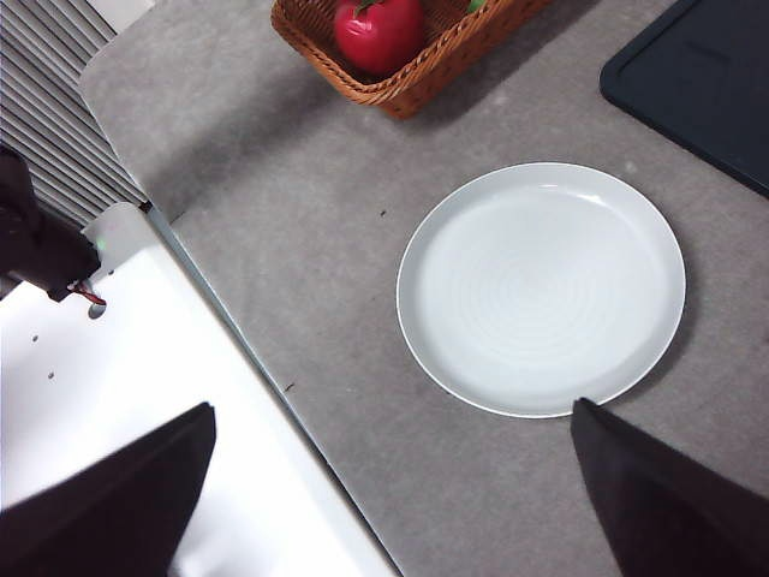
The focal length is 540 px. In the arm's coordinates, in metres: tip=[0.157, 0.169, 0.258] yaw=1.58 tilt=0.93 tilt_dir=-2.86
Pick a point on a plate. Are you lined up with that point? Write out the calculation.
Plate: at (541, 290)
Where the gripper would land if lowered straight down: (531, 526)
Error right in the image ≈ 0.026 m
Error up in the image ≈ 0.147 m
Image right, in the arm's axes = (cos(yaw), sin(yaw)) = (cos(1.58), sin(1.58)) = (-0.009, 1.000)
Image up, in the arm's axes = (-sin(yaw), cos(yaw)) = (-1.000, -0.009)
Move = error right × image right + error up × image up = 0.026 × (-0.009, 1.000) + 0.147 × (-1.000, -0.009) = (-0.147, 0.025) m
Target = tip + move = (0.157, 0.169) + (-0.147, 0.025) = (0.010, 0.194) m
Distance to move = √((-0.147)² + 0.025²) = 0.149 m
Lined up (within 0.02 m)? 0.149 ≥ 0.02, so no
